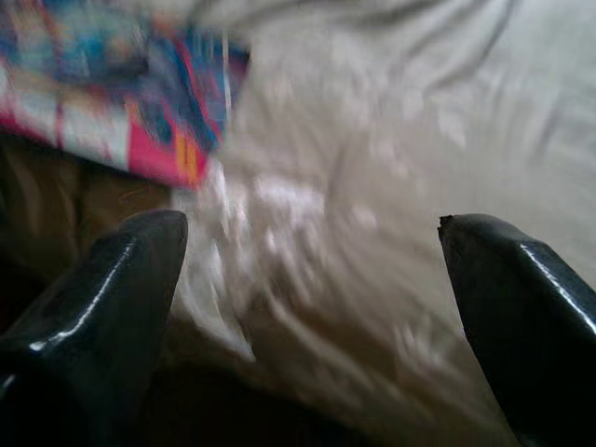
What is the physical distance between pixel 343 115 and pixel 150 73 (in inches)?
6.75

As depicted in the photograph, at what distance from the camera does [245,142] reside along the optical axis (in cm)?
31.2

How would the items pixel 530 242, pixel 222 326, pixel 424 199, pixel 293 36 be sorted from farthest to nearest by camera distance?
pixel 293 36
pixel 424 199
pixel 222 326
pixel 530 242

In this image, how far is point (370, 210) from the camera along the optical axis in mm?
307

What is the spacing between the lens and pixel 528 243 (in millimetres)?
71

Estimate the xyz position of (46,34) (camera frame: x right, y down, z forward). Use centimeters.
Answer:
(-19.9, -14.9, 29.3)

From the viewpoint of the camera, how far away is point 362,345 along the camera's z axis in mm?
276

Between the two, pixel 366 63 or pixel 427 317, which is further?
pixel 366 63

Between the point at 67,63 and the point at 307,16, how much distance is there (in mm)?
242

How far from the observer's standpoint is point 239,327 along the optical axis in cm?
27.2

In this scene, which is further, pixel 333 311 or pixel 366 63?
pixel 366 63

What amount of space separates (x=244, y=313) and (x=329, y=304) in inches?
2.45

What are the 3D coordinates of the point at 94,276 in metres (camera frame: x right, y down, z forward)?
(-0.034, 0.009, 0.062)

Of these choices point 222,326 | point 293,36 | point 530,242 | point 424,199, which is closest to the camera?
point 530,242

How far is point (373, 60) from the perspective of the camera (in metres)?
0.391

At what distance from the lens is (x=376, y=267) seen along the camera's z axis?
0.945 ft

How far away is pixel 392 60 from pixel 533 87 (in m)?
0.170

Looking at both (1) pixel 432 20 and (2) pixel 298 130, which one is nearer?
(2) pixel 298 130

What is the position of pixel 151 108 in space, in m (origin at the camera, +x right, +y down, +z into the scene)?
(-0.114, -0.090, 0.291)

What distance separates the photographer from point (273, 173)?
1.005 ft

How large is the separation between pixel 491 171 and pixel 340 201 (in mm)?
158

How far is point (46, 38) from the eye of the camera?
0.291 meters

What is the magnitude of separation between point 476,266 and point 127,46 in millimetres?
331
